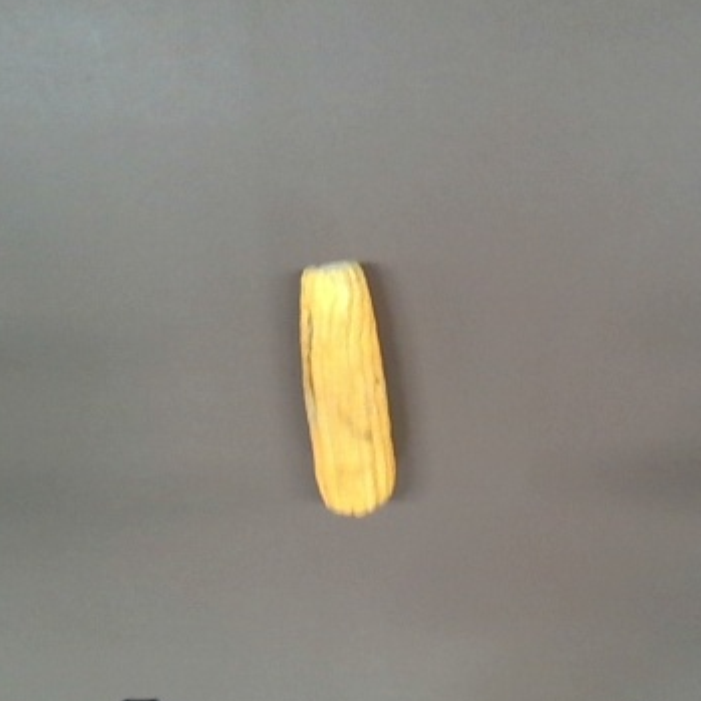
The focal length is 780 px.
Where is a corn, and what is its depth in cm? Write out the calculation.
Position in the image: (344, 388)
Edges: (329, 263), (361, 514)
Span in the image = sqrt((361 - 329)**2 + (514 - 263)**2) = 253 px
True span ~ 15.4 cm
Depth = focal length * true span / span in the image = 780 * 15.4 / 253 = 47.5 cm
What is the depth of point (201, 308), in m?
0.49
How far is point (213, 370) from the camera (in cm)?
50.6
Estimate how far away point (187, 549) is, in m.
0.55
